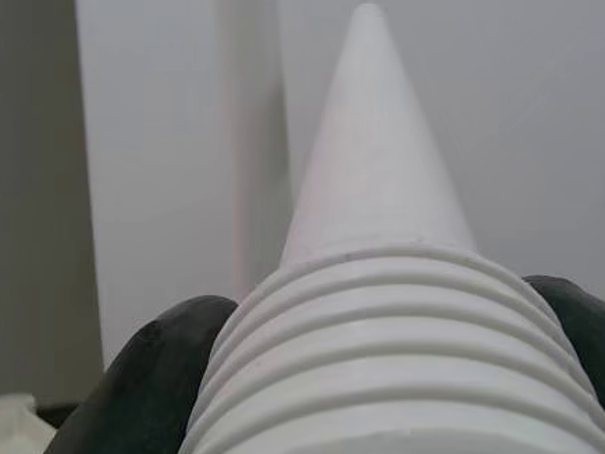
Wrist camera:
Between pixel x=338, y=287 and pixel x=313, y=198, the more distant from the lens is pixel x=313, y=198.
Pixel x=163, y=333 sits three inches from the camera.
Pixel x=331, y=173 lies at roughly three inches from the camera.
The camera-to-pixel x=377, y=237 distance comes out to three inches.
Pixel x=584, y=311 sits three inches from the camera.
